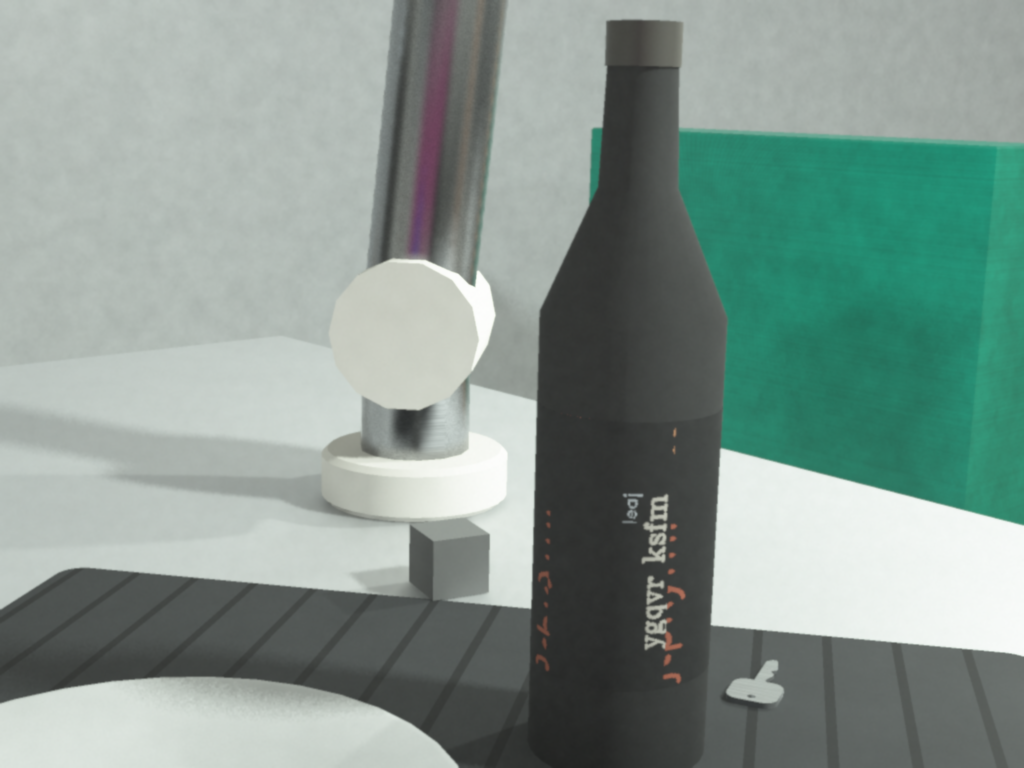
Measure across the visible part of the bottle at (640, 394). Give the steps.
Physical span ≈ 7.4 cm
Edges: (537, 391), (722, 397)
Span in pixels = sqrt((722 - 537)^2 + (397 - 391)^2) = 185 px
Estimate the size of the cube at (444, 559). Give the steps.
Physical span ≈ 4.6 cm
Edges: (409, 559), (489, 559)
Span in pixels = 489 - 409 = 80 px
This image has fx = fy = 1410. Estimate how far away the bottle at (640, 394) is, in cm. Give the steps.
Distance from the camera = focal length * physical span / span in pixels = 1410 * 7.4 / 185 = 56.4 cm
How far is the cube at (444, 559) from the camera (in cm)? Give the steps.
Distance from the camera = focal length * physical span / span in pixels = 1410 * 4.6 / 80 = 81.1 cm
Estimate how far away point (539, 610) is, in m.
0.582
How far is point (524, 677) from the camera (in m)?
0.675
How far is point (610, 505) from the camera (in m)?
0.551
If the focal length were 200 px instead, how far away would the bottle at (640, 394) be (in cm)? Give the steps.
Distance from the camera = focal length * physical span / span in pixels = 200 * 7.4 / 185 = 8.0 cm
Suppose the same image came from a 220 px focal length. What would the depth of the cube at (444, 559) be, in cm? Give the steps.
Distance from the camera = focal length * physical span / span in pixels = 220 * 4.6 / 80 = 12.6 cm
